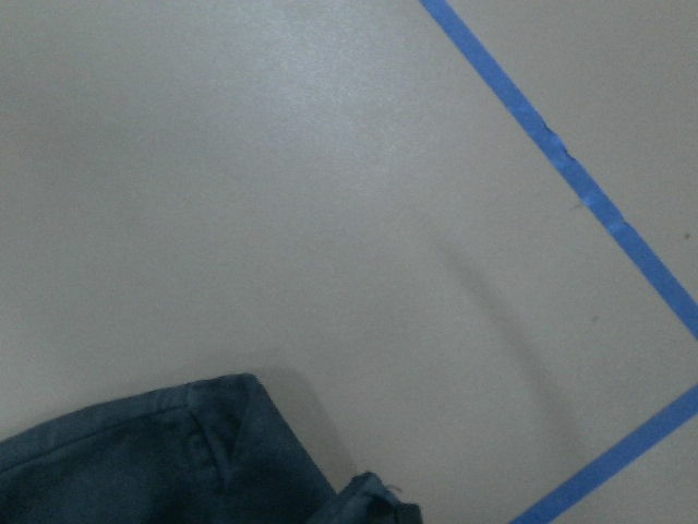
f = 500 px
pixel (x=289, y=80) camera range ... 26cm.
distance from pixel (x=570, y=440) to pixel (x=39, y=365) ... 26cm.
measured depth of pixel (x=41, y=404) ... 25cm.
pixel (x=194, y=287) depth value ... 25cm.
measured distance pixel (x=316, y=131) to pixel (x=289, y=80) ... 3cm.
